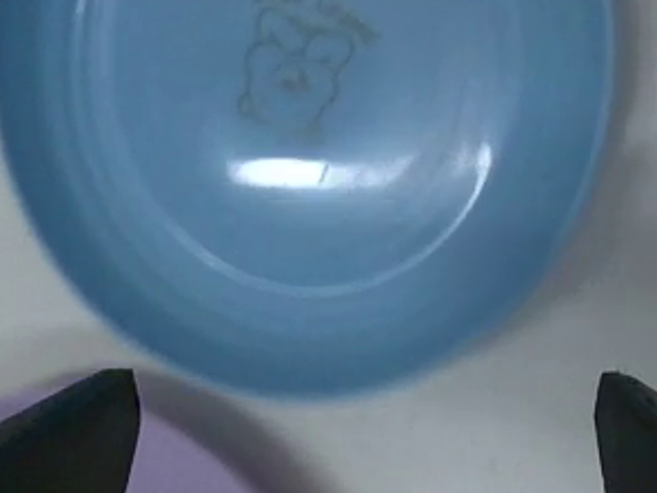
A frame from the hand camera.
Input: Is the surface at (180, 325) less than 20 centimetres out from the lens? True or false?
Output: False.
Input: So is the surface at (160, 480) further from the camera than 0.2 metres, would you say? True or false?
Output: True.
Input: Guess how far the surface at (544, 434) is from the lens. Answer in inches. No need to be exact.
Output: That's 11 inches.
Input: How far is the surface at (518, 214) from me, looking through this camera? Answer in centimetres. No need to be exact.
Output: That's 25 centimetres.
